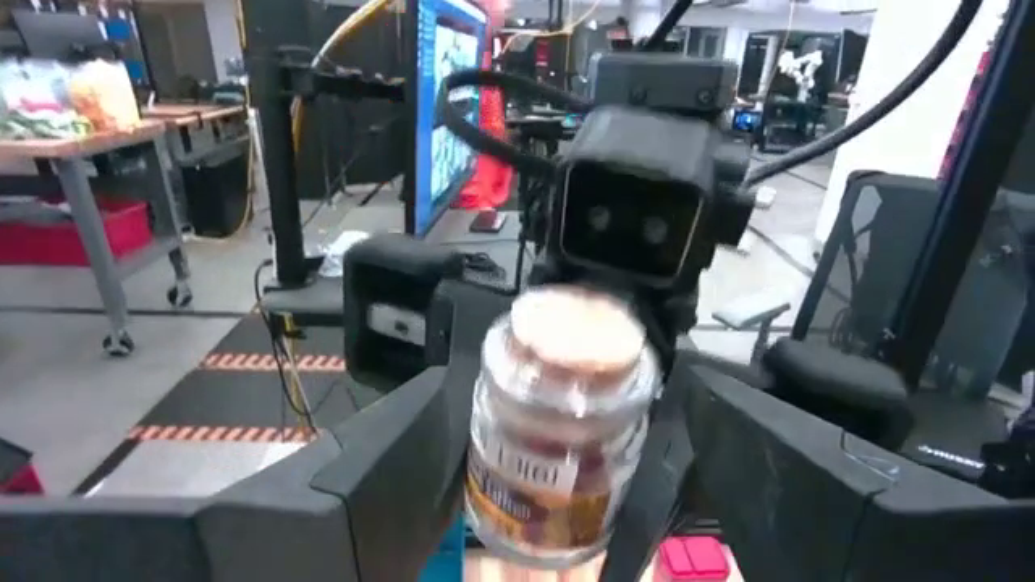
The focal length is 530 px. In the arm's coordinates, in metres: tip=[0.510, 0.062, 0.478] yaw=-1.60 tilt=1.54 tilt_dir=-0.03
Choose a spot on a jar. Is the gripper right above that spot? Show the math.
Jar: pixel (557, 429)
Spot straight below the gripper: (570, 387)
Gap right in the picture ~ -0.004 m
Gap up in the picture ~ -0.015 m
Picture right, in the arm's axes = (cos(yaw), sin(yaw)) = (cos(-1.60), sin(-1.60)) = (-0.029, -1.000)
Picture up, in the arm's axes = (-sin(yaw), cos(yaw)) = (1.000, -0.029)
Move = gap right * picture right + gap up * picture up = -0.004 * (-0.029, -1.000) + (-0.015) * (1.000, -0.029) = (-0.015, 0.004) m
Goal = tip + move = (0.510, 0.062) + (-0.015, 0.004) = (0.495, 0.066) m
Distance to move = sqrt((-0.015)**2 + 0.004**2) = 0.016 m
Lined up (within 0.02 m)? 0.016 < 0.02, so yes
